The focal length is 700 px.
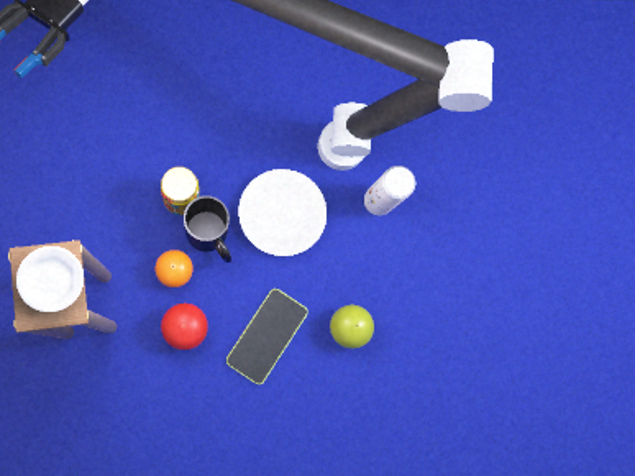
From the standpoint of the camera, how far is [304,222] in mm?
1201

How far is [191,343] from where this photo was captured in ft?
3.56

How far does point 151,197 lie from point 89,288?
183mm

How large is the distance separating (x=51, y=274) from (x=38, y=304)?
40mm

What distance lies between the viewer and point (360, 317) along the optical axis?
3.696 ft

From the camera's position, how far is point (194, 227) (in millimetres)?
1169

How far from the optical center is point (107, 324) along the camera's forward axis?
1.01 m

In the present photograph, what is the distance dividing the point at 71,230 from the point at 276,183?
354 mm

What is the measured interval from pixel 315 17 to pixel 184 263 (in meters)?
0.43

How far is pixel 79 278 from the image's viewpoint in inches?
33.00

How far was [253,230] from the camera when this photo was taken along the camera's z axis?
1.18 metres

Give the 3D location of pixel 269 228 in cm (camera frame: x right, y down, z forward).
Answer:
(-8.1, -1.5, 118.9)

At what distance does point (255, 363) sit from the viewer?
114.2 centimetres

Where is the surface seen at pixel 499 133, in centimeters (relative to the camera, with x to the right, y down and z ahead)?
(32.2, -18.5, 129.0)

